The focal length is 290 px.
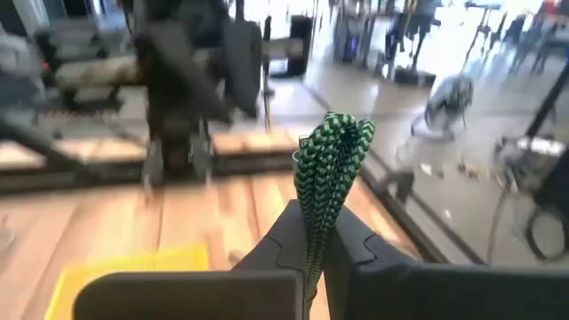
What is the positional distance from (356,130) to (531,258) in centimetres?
208.9

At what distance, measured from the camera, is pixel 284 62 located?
0.788 feet

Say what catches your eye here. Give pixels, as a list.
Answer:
- green-and-black braided cable (330, 169)

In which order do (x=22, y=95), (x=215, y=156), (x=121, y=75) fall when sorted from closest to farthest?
1. (x=121, y=75)
2. (x=215, y=156)
3. (x=22, y=95)

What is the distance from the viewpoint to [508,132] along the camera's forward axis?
9.805 ft

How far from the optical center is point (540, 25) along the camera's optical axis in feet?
12.807

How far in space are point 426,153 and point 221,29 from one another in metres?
2.666

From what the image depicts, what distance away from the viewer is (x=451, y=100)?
2.696m

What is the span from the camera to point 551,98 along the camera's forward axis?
7.841 ft

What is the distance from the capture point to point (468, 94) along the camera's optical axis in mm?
2669

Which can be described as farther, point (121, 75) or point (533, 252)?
point (533, 252)

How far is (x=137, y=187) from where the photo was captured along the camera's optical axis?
1.721 feet

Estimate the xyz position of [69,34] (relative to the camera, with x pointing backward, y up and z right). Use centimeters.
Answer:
(-17.1, 7.6, -12.7)

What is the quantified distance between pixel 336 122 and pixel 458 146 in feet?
10.043

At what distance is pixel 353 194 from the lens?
1.842ft

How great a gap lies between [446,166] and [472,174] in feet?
0.624

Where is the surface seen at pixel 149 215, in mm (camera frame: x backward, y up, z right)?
(-468, -87, -215)

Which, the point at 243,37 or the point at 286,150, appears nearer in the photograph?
the point at 243,37
